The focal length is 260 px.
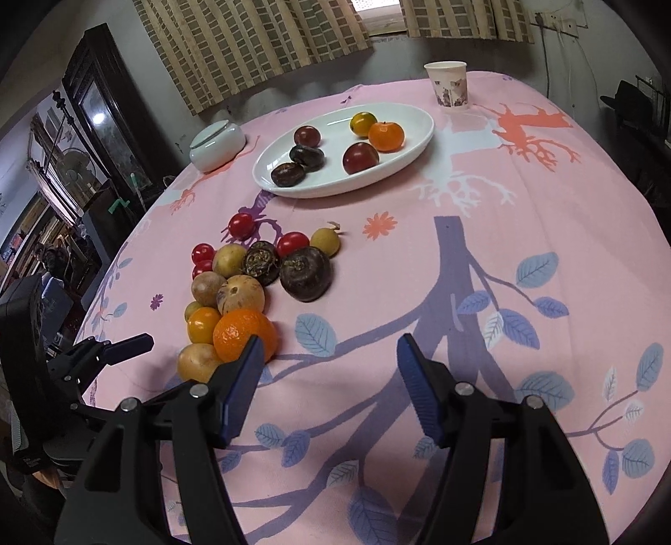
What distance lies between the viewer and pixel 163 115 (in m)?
1.083

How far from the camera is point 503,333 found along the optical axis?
0.136m

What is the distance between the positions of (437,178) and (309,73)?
99.1 centimetres

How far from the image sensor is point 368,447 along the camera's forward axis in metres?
0.126

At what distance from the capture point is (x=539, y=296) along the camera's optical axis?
0.449 ft

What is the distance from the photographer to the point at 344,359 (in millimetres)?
167

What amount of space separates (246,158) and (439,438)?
525 millimetres

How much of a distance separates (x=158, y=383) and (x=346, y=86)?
3.792 ft

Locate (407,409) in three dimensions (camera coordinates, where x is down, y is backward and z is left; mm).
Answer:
(80, -133, -44)

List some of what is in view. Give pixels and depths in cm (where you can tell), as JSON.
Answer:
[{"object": "lidded white jar", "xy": [216, 145], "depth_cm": 46.6}, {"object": "paper cup", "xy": [446, 84], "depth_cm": 29.5}, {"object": "orange", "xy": [245, 335]}]

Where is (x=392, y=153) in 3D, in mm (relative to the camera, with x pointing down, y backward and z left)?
(-151, -292, -75)

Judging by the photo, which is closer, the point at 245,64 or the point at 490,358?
the point at 490,358

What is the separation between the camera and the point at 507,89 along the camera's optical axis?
1.077 feet

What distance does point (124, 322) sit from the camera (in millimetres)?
290

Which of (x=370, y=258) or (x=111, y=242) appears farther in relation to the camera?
(x=111, y=242)

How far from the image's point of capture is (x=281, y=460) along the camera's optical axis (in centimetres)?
13.4

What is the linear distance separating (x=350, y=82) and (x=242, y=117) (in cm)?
57.4

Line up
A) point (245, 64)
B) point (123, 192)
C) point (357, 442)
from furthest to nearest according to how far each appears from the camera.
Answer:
point (123, 192), point (245, 64), point (357, 442)
